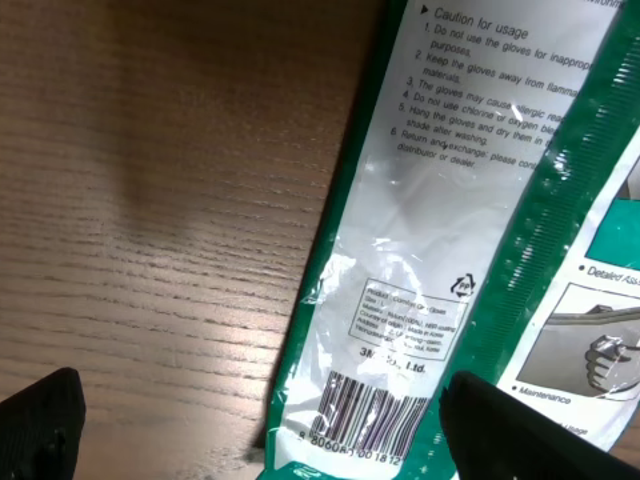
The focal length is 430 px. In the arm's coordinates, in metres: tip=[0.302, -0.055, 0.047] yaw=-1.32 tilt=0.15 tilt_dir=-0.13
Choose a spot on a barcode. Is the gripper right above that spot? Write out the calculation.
Barcode: at (368, 420)
Where the gripper would land: (248, 286)
Offset right in the image: about 0.042 m
Offset up in the image: about -0.046 m
Image right, in the arm's axes = (cos(yaw), sin(yaw)) = (cos(-1.32), sin(-1.32)) = (0.248, -0.969)
Image up, in the arm's axes = (-sin(yaw), cos(yaw)) = (0.969, 0.248)
Move = offset right * image right + offset up * image up = 0.042 * (0.248, -0.969) + (-0.046) * (0.969, 0.248) = (-0.034, -0.052) m
Goal = tip + move = (0.302, -0.055) + (-0.034, -0.052) = (0.268, -0.107) m
Distance to move = sqrt((-0.034)^2 + (-0.052)^2) = 0.062 m
Lined up (within 0.02 m)? 0.062 >= 0.02, so no
